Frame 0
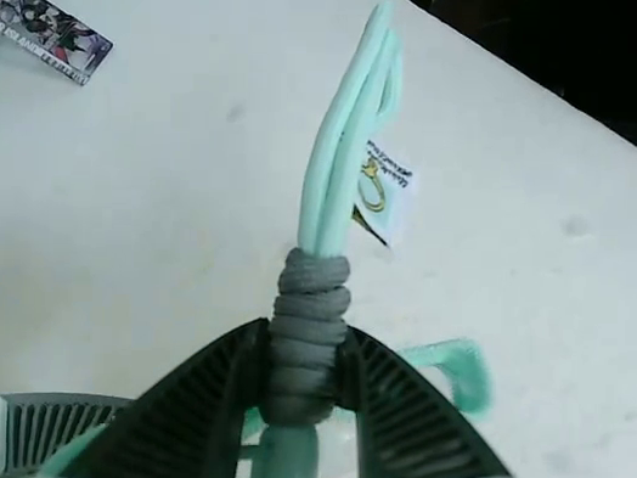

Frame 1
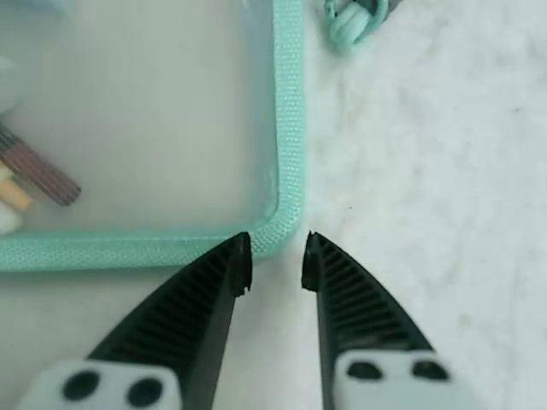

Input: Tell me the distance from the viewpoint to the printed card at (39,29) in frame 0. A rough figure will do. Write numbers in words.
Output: forty-five centimetres
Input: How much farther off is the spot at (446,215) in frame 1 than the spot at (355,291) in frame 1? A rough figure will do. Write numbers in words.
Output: five centimetres
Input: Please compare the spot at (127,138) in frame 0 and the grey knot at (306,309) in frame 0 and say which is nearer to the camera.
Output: the grey knot at (306,309) in frame 0
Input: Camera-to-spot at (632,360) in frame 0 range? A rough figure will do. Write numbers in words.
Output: thirty-seven centimetres
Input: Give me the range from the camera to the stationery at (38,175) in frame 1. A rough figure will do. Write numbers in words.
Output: fifteen centimetres
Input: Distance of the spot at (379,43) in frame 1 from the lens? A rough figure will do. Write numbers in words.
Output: seventeen centimetres
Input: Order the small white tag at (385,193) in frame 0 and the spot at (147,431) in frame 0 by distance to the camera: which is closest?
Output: the spot at (147,431) in frame 0
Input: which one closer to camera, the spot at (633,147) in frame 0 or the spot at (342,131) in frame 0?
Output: the spot at (342,131) in frame 0
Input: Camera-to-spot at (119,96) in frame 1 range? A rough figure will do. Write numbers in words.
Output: sixteen centimetres
